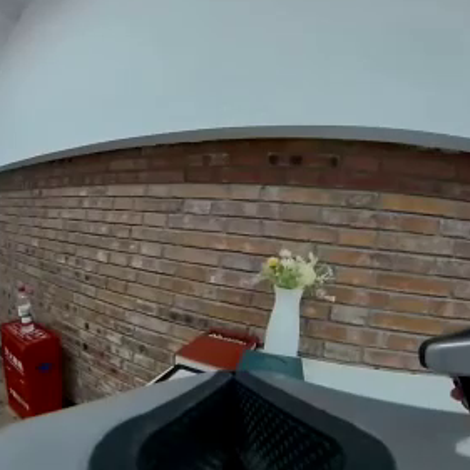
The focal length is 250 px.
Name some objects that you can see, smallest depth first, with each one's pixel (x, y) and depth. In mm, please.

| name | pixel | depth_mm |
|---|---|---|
| white flower vase | [281, 333] | 660 |
| red box | [32, 355] | 976 |
| clear plastic bottle | [22, 303] | 1048 |

